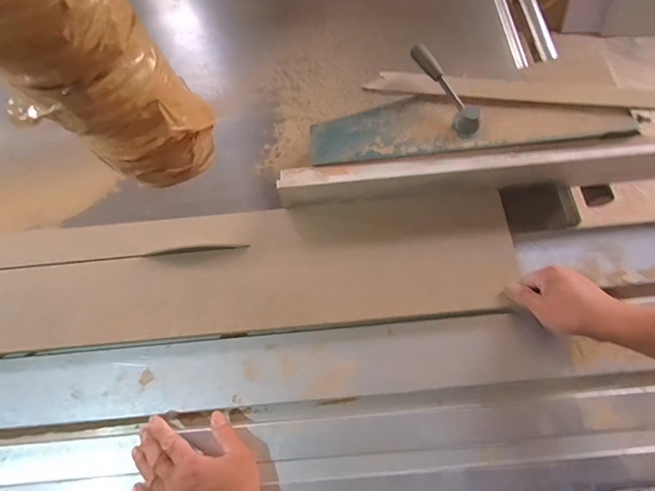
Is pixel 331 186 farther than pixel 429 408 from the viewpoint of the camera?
Yes

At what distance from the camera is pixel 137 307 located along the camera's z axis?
55.8 cm

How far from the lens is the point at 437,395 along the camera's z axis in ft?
1.660

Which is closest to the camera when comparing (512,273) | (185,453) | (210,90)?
(185,453)

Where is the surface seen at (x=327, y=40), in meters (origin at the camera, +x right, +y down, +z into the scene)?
(0.001, -0.377, 0.719)

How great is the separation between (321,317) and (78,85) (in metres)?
0.366

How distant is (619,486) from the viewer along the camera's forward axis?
1.452ft

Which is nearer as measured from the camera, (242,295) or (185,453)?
(185,453)

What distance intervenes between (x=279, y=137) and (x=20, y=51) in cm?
41.7

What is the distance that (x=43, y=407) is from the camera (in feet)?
1.746

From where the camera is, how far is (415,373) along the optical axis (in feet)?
1.691

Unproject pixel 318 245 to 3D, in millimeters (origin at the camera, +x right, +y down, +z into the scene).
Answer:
(-12, -1, 562)

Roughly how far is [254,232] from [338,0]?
1.644ft

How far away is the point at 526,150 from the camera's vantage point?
554 mm

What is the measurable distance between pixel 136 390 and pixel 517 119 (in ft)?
2.146

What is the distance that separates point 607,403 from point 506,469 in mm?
153

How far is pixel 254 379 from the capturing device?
1.703ft

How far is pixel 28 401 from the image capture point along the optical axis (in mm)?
536

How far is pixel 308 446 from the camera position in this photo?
19.34 inches

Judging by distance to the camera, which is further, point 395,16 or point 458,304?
point 395,16

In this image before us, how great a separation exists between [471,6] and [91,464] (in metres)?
0.945

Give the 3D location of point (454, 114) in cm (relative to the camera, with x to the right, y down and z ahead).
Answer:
(18.7, -19.2, 56.9)

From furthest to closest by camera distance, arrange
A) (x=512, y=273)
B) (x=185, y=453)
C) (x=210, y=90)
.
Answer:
(x=210, y=90), (x=512, y=273), (x=185, y=453)
